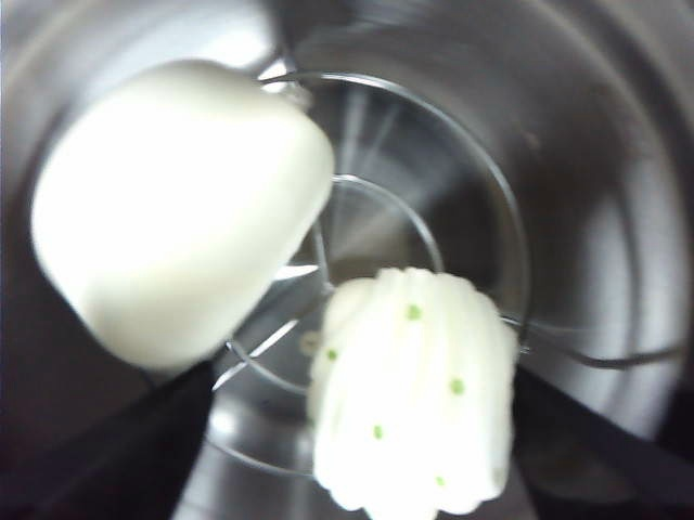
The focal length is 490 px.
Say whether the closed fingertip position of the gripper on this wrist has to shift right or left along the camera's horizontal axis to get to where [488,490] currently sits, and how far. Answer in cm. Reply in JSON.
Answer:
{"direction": "right", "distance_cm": 2.7}

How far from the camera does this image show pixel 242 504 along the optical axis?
162 mm

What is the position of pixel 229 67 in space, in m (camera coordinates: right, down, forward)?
(-0.032, -0.048, 0.123)

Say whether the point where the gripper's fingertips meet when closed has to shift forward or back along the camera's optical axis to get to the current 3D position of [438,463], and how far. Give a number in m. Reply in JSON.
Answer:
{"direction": "back", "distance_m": 0.021}

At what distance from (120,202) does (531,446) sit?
0.095 meters

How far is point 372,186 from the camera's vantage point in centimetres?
15.8

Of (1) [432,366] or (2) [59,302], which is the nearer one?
(1) [432,366]

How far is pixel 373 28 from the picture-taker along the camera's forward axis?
0.418ft

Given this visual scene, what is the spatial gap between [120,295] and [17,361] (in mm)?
53

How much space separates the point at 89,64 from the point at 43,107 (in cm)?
1.6

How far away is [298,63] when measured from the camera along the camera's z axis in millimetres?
134

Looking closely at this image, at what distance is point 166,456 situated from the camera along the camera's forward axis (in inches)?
3.86

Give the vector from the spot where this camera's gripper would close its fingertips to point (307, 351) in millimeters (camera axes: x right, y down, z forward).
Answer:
(-17, 1, 39)

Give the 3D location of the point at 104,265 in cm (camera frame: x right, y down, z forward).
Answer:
(-4.8, 0.1, 9.4)

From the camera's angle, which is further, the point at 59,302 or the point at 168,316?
the point at 59,302

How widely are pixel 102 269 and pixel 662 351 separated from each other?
12.8 cm

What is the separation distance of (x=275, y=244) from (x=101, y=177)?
0.118ft

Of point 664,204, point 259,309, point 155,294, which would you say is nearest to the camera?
point 155,294

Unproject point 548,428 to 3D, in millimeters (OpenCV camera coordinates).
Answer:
(37, 33, 95)

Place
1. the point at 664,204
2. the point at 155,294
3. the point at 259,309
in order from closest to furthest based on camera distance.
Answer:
the point at 155,294
the point at 664,204
the point at 259,309

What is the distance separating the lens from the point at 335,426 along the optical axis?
10.6 cm

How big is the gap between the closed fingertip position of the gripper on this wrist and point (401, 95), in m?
0.079

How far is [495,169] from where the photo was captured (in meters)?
0.145

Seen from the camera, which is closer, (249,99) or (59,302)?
(249,99)

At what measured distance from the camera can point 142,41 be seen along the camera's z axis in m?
0.127

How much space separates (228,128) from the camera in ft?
0.323

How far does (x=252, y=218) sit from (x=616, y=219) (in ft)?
0.307
